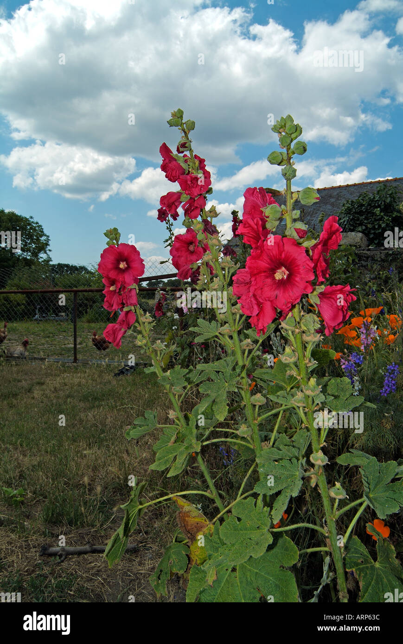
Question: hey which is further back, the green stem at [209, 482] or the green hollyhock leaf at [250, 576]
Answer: the green stem

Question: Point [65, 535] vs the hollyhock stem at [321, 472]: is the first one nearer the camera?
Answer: no

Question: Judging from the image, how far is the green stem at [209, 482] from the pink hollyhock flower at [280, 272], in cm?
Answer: 46.3 centimetres

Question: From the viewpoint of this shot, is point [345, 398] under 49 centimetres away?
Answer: no

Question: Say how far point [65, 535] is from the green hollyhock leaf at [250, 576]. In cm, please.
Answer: 71.8 centimetres

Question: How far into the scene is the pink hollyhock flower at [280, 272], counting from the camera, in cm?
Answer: 70.4 centimetres

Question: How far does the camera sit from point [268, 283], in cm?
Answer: 70.3 centimetres

